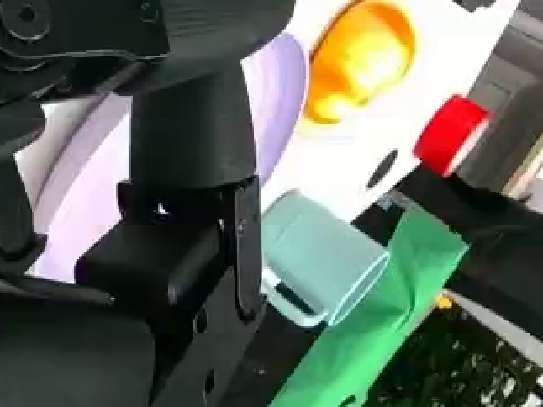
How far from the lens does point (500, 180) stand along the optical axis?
2430 millimetres

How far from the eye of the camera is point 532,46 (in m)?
2.319

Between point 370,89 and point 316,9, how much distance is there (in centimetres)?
6.9

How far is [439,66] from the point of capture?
28.00 inches

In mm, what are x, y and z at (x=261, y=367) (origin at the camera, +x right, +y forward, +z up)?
(-18, 980, -239)

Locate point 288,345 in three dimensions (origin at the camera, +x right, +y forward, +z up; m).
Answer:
(0.022, 1.025, -0.215)

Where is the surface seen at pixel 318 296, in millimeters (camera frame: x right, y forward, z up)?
(35, 540, -74)

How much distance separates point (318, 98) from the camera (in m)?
0.437

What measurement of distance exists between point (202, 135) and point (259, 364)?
0.902 meters

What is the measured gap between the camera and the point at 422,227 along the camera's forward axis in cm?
132.9

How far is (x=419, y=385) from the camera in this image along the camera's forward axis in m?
4.253

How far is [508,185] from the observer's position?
7.486ft

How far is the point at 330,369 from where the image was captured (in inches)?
41.37

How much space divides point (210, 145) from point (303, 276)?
0.439 meters

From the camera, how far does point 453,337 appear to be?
425.2cm
